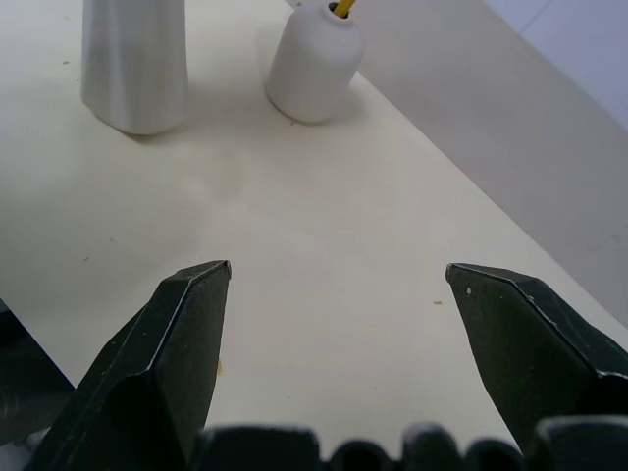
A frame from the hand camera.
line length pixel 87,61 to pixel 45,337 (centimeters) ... 18.5
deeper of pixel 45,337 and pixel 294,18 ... pixel 294,18
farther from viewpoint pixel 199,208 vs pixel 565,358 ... pixel 199,208
